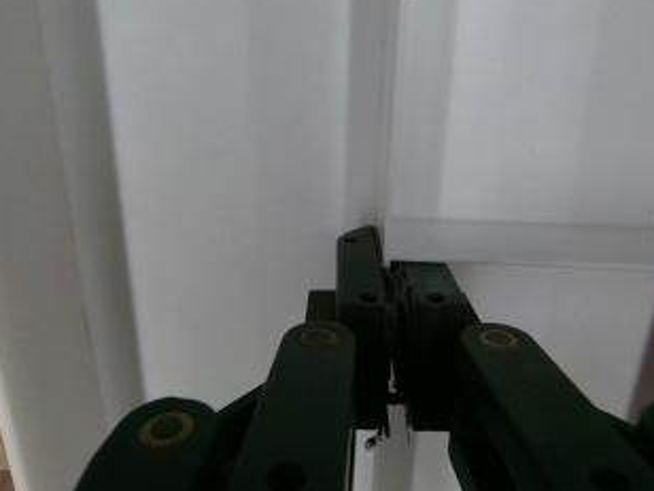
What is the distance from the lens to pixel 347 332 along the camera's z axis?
0.08m

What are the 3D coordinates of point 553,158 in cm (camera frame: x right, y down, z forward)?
(8.1, -3.1, 16.2)

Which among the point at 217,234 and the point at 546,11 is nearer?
the point at 546,11

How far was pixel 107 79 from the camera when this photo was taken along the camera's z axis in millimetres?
166

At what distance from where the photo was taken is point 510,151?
0.16m

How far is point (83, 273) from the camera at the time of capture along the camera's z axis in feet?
0.60

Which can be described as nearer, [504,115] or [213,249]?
[504,115]

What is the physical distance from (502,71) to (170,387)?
0.18m

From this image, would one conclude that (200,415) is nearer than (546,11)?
Yes

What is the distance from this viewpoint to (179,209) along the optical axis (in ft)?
0.58

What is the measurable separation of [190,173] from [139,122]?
0.03m

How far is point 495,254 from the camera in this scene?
13.2 centimetres

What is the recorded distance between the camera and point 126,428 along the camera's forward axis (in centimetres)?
5.9

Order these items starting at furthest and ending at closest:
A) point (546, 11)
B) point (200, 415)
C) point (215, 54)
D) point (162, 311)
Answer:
1. point (162, 311)
2. point (215, 54)
3. point (546, 11)
4. point (200, 415)

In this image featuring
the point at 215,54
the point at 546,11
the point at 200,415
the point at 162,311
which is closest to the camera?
the point at 200,415

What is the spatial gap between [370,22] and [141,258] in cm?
12.2

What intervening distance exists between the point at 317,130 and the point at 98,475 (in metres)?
0.13

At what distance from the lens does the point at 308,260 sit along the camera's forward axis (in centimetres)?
17.9

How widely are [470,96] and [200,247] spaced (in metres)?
0.11

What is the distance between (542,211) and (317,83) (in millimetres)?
94

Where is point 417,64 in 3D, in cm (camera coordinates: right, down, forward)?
(3.0, -6.0, 15.2)

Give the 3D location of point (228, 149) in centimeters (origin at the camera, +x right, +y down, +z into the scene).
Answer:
(-3.6, -3.5, 17.1)

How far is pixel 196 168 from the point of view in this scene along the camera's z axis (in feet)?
0.57
